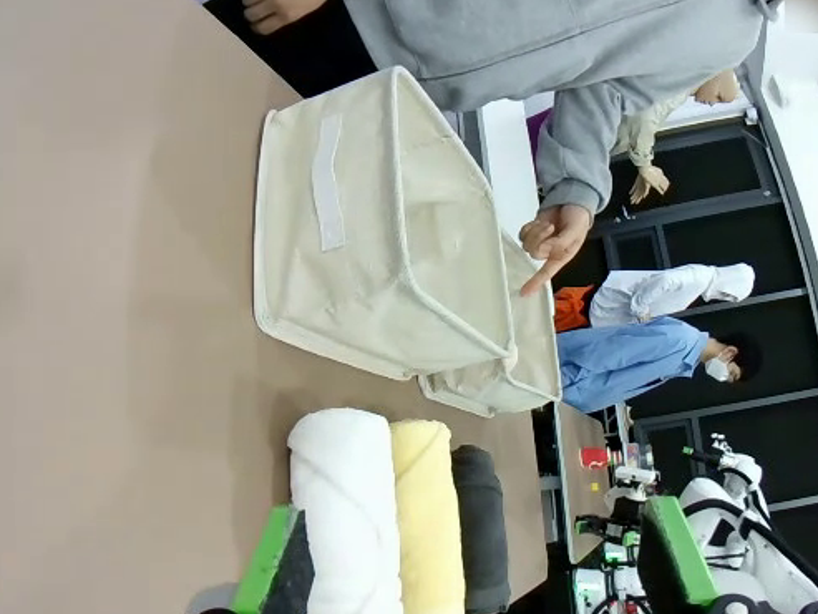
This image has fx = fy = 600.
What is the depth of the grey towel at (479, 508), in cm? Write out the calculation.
Real span ≈ 20.9 cm
Edges: (474, 446), (489, 613)
Span in pixels = √((489 − 474)² + (613 − 446)²) = 168 px
Depth = focal length × real span ÷ span in pixels = 600 × 20.9 ÷ 168 = 74.6 cm
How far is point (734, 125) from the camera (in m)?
4.057
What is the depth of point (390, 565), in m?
0.443
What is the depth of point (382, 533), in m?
0.441
